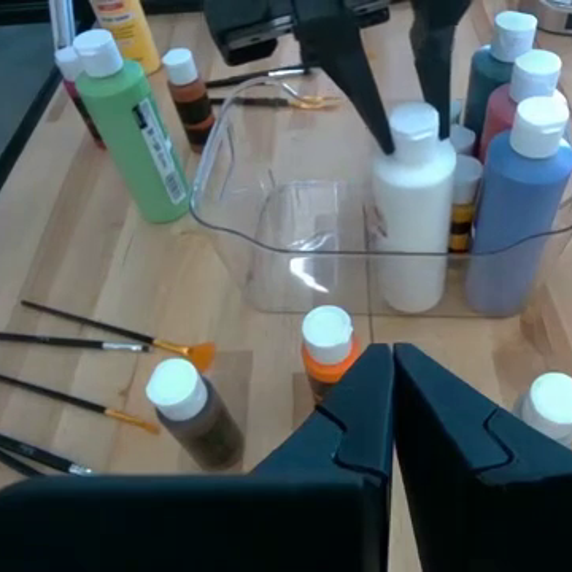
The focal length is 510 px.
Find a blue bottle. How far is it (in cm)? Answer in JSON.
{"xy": [533, 159], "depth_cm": 28.0}
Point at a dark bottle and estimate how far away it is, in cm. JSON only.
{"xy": [193, 413], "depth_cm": 26.7}
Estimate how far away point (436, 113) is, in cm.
27.6
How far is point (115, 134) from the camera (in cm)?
38.5
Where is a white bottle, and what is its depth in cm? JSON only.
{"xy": [412, 173], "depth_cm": 28.9}
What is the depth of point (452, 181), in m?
0.29
